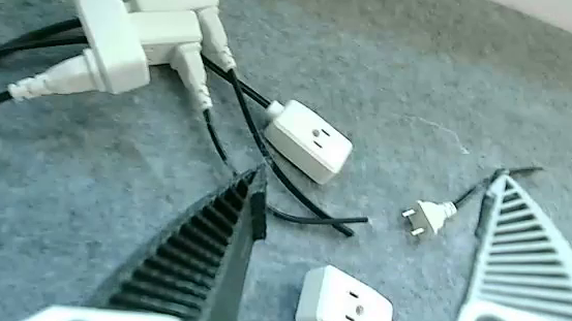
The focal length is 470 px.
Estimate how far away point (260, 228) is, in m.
0.124
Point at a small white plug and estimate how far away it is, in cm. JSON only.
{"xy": [428, 216], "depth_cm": 29.2}
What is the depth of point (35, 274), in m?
0.194
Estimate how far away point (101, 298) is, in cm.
8.2
